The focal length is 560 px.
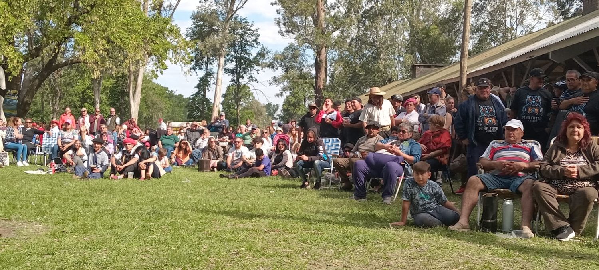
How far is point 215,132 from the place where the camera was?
17859mm

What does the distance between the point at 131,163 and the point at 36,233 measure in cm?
609

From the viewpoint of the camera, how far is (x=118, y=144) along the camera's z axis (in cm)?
1631

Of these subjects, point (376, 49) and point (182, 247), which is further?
point (376, 49)

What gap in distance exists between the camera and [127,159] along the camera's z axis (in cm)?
1152

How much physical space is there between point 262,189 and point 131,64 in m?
18.3

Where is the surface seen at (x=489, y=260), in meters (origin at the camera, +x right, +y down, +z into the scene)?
(1.43, 0.94, 4.22)

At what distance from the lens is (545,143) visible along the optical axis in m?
7.37

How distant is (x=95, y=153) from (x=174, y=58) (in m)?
14.3

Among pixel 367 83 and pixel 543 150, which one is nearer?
pixel 543 150

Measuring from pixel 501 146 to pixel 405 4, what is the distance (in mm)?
32691

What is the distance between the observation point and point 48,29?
20156 millimetres

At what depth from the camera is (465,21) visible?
1300cm

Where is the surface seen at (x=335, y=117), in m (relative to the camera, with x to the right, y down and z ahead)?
(0.65, -0.32, 10.16)

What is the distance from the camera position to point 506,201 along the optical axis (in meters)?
5.34

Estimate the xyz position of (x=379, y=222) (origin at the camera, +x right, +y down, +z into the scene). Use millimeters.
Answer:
(838, 915, 5898)

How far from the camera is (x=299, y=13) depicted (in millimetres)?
33844

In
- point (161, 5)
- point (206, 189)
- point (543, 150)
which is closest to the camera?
point (543, 150)

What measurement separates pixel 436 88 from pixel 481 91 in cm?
200

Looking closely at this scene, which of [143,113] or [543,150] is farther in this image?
[143,113]

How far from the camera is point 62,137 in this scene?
14109 millimetres

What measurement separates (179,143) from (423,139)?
9.83 m

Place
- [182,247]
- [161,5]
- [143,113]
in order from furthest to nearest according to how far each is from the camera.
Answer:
[143,113], [161,5], [182,247]
